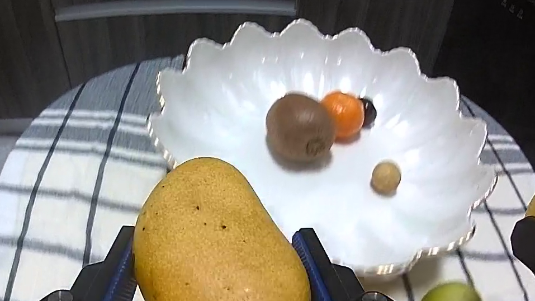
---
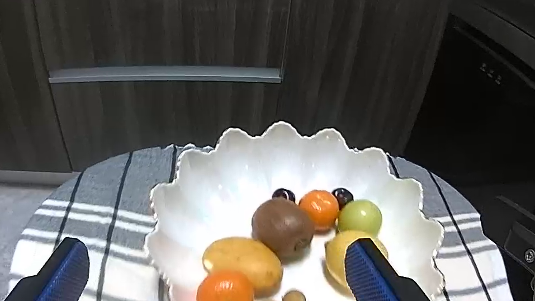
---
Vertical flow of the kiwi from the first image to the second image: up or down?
down
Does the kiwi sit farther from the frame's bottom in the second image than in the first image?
no
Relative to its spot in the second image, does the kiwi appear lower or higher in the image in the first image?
higher
